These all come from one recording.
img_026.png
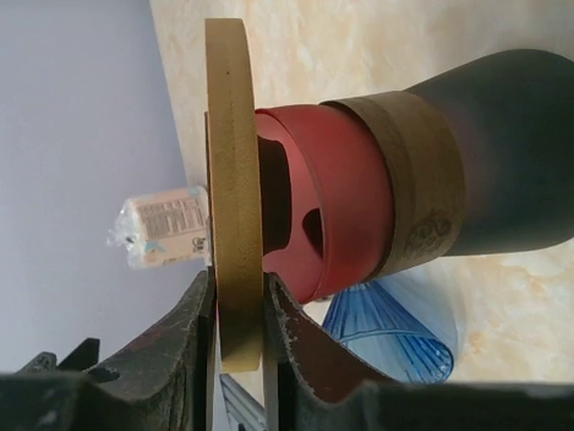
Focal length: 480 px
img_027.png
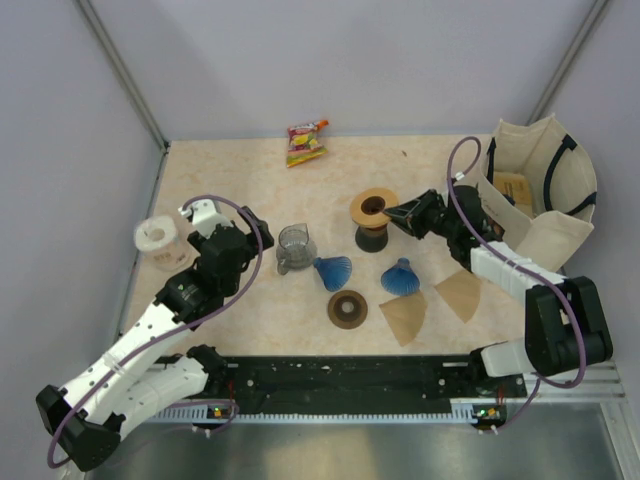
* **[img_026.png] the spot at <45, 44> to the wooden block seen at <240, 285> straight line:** 79.4 cm
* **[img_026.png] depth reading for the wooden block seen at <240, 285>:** 12.1 cm
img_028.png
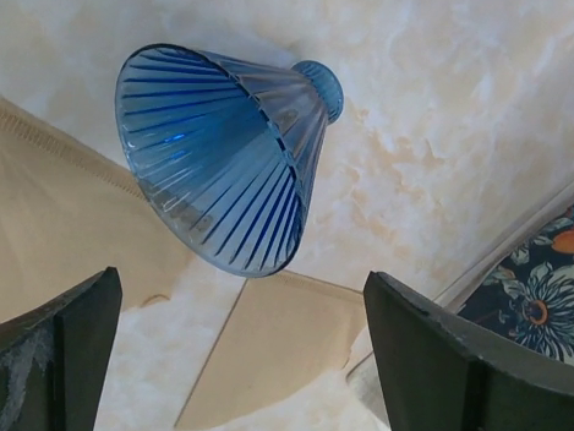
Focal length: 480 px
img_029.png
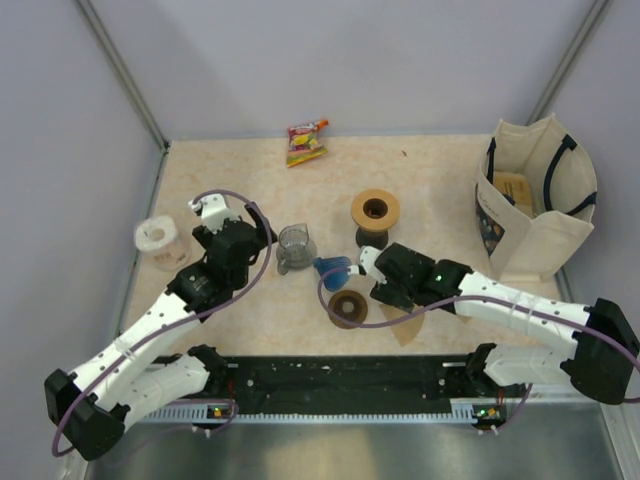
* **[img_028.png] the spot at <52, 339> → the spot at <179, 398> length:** 20.7 cm
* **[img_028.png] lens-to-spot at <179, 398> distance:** 28.1 cm
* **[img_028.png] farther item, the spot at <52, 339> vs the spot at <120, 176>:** the spot at <120, 176>
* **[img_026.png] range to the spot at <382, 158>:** 15.5 cm
